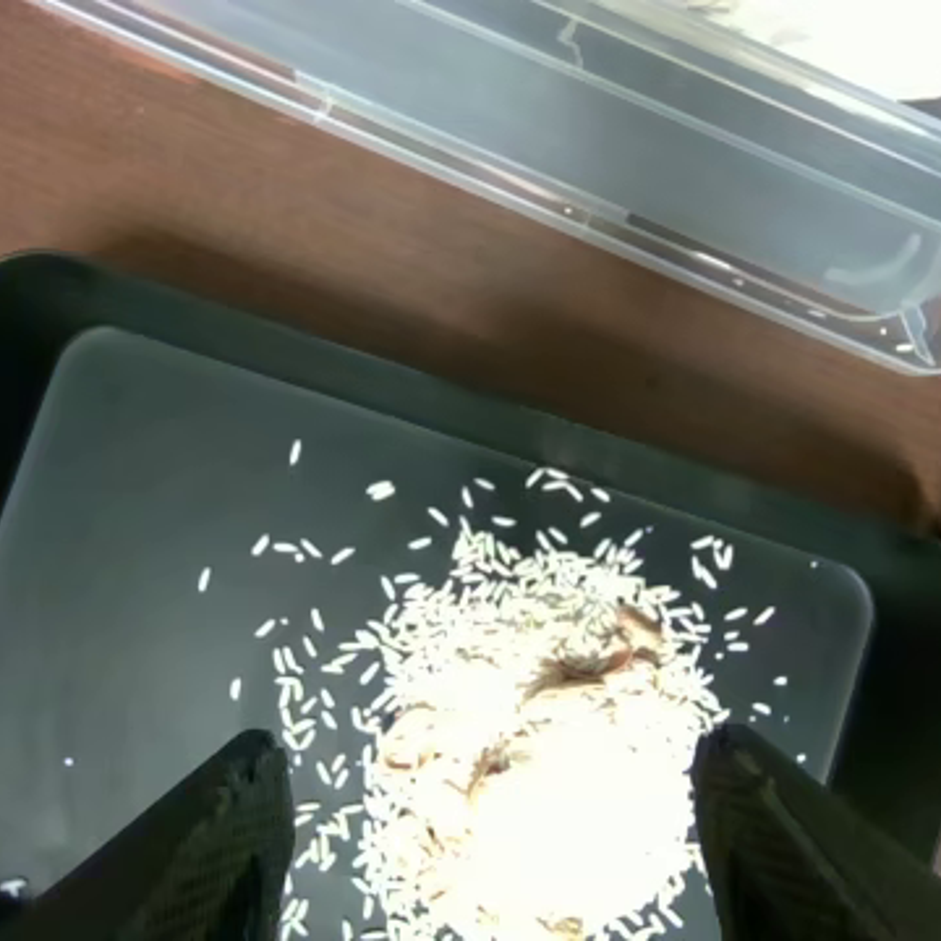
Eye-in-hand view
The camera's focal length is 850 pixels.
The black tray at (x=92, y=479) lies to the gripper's left.
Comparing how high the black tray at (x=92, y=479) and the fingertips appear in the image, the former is higher.
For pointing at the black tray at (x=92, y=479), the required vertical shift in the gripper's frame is down.
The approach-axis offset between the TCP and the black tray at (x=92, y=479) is 142mm.
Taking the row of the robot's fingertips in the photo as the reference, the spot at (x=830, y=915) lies below it.
